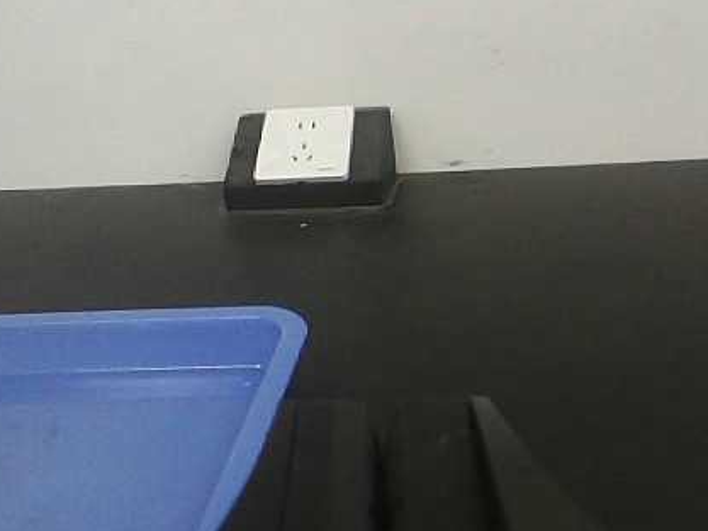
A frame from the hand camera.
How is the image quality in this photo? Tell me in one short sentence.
The picture is somewhat soft and grainy.
camera to point (5, 263) distance pls
Use cm.
69.7
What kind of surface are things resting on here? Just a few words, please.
A dark, flat tabletop
Which is the more distant of the blue plastic tray located at (180, 326) and point (119, 486)?
blue plastic tray located at (180, 326)
Could you figure out which of point (432, 114) and point (393, 273) is farther away?
point (432, 114)
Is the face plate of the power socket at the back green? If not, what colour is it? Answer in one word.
White
